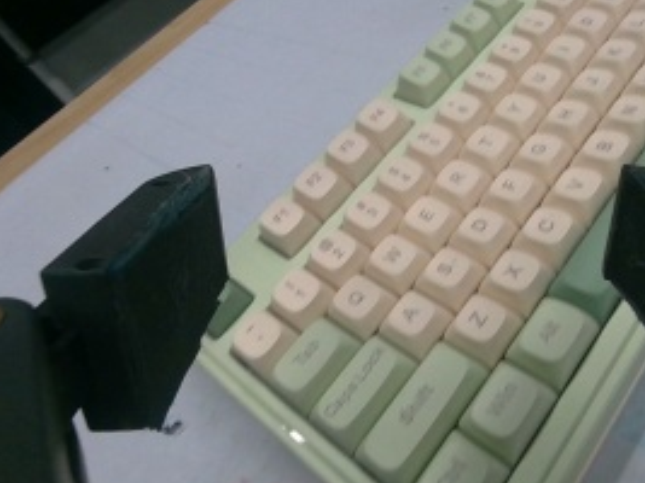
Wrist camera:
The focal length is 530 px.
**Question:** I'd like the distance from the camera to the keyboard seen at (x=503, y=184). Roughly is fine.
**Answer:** 173 mm.

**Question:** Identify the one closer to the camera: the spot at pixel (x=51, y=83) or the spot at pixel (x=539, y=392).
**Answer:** The spot at pixel (x=539, y=392).

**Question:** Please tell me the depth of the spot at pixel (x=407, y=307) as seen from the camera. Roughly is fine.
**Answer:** 160 mm.

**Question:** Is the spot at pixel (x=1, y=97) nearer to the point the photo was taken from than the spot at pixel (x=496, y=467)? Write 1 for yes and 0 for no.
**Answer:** 0

